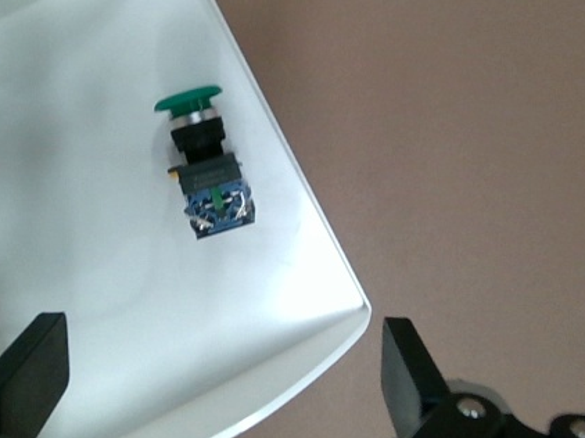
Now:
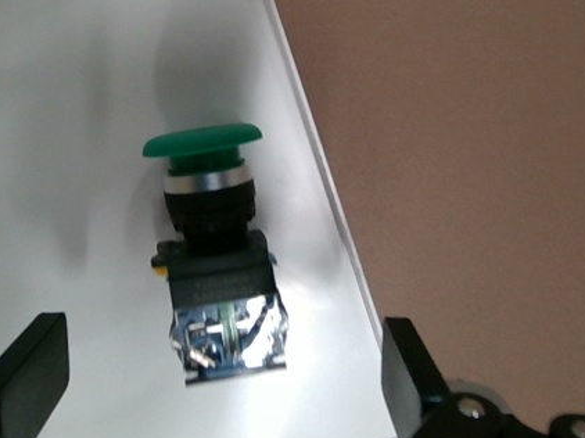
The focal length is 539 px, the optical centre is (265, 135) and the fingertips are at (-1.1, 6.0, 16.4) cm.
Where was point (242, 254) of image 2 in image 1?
[219, 157]
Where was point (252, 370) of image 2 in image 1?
[235, 226]
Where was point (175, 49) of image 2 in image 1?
[166, 51]
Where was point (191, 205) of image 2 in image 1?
[185, 133]
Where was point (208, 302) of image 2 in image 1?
[203, 188]
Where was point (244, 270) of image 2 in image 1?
[221, 166]
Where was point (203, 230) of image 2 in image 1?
[194, 147]
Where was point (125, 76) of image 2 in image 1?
[138, 72]
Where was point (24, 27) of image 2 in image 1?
[73, 54]
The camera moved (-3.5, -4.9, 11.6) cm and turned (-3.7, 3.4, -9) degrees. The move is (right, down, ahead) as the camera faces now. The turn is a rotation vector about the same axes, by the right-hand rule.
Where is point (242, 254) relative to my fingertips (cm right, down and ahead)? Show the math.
Match in image 1: (219, 157)
Lens distortion: small
Corrected for the turn = (219, 157) rotated by (3.7, -3.4, 9) degrees = (187, 112)
Parallax in y = 112 - 254 = -142 px
Pixels from centre = 112 - 135 = -23 px
Depth = (focal length * move down - pixels from centre * move ahead) / parallax = (539 * (-4.9) - (-23) * 11.6) / (-142) = (-2641.1 - (-266.8)) / (-142) = -2374.3 / (-142) = 16.7 cm
Right of the camera = (x - centre x) * depth / focal length = (242 - 265) * 16.7 / 539 = -0.7 cm
Down from the camera = (y - centre y) * depth / focal length = (254 - 135) * 16.7 / 539 = 3.7 cm
From the fingertips = (right, down, depth) - fingertips = (-0.7, 3.7, 16.7) - (-1.1, 6.0, 16.4) = (0.4, -2.3, 0.3) cm
Between the fingers? no
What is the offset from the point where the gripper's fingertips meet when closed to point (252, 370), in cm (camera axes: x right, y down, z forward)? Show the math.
Match in image 1: (235, 226)
Lens distortion: small
Corrected for the turn = (235, 226) rotated by (3.7, -3.4, 9) degrees = (192, 183)
Parallax in y = 183 - 370 = -187 px
Pixels from centre = 183 - 135 = 48 px
Depth = (focal length * move down - pixels from centre * move ahead) / parallax = (539 * (-4.9) - 48 * 11.6) / (-187) = (-2641.1 - 556.8) / (-187) = -3197.9 / (-187) = 17.1 cm
Right of the camera = (x - centre x) * depth / focal length = (252 - 265) * 17.1 / 539 = -0.4 cm
Down from the camera = (y - centre y) * depth / focal length = (370 - 135) * 17.1 / 539 = 7.5 cm
From the fingertips = (right, down, depth) - fingertips = (-0.4, 7.5, 17.1) - (-1.1, 6.0, 16.4) = (0.7, 1.5, 0.7) cm
Between the fingers? maybe
